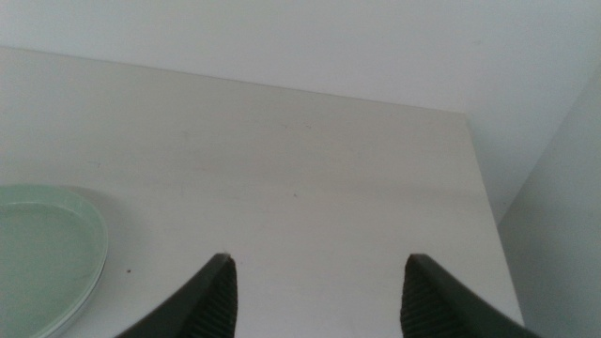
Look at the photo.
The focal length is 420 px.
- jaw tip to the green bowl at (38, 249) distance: 36.0 cm
